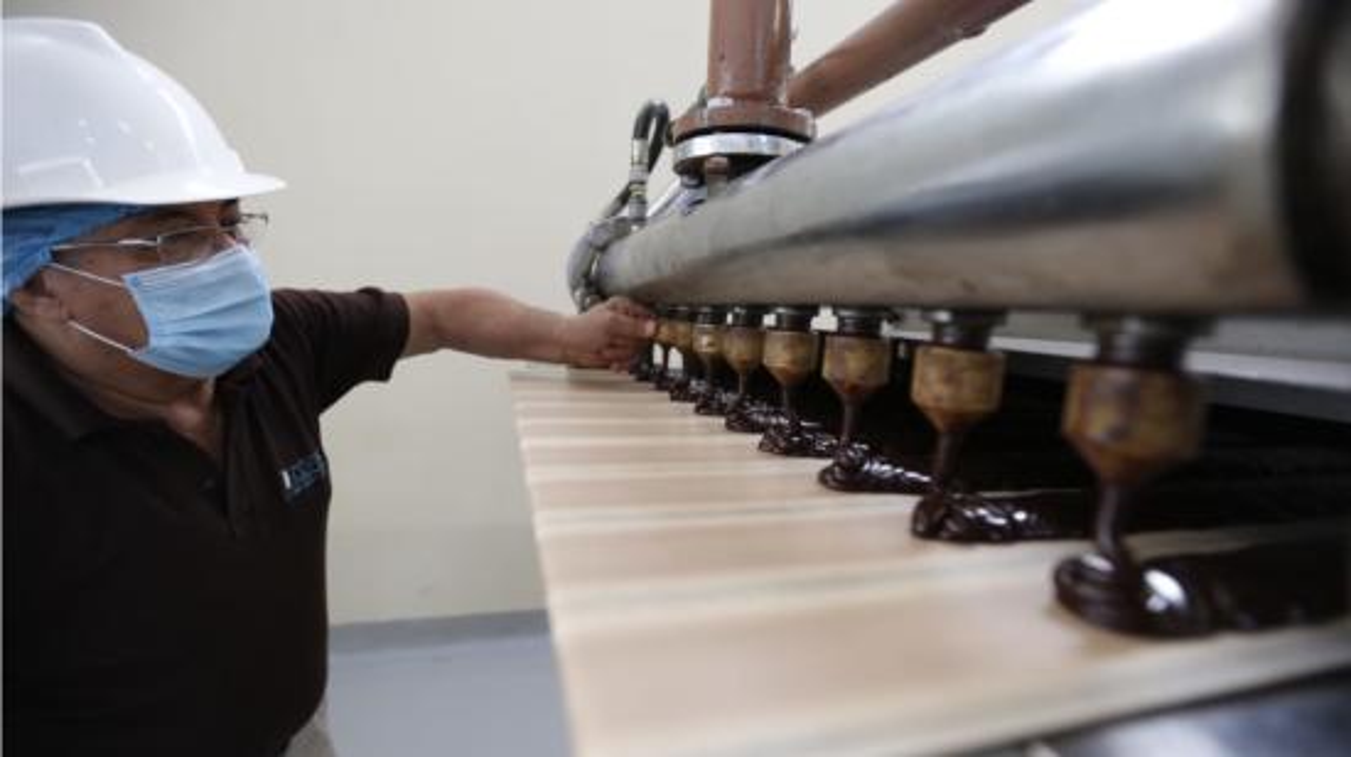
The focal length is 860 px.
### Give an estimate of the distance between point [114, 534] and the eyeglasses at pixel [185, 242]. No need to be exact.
229 mm

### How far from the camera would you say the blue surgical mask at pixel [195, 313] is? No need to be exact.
673 mm

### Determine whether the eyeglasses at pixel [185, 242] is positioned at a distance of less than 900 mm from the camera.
Yes

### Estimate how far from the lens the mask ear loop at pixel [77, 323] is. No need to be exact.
655 mm

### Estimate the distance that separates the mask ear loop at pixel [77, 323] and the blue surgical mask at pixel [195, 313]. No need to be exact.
82 mm

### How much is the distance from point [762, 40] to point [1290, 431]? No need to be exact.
440 mm

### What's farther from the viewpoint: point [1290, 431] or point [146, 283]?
Point [146, 283]

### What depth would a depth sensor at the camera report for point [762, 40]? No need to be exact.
595 mm

